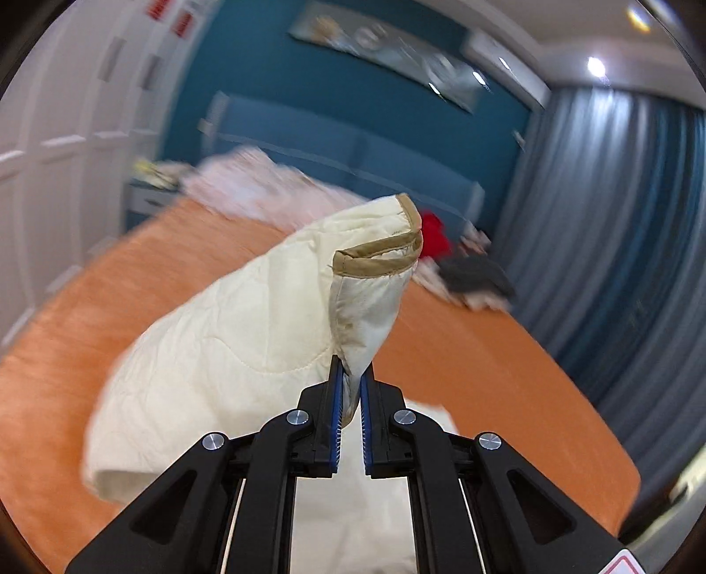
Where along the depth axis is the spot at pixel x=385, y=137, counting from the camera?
I'd say 1.60 m.
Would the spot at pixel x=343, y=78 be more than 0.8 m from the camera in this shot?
yep
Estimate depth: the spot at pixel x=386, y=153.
1.62 m or so.
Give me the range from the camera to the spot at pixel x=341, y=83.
The camera is 1.39 m from the spot at pixel x=341, y=83.
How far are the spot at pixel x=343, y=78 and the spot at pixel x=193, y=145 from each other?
The distance is about 1.10 m.
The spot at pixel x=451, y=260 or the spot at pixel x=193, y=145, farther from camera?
The farther one is the spot at pixel x=193, y=145.
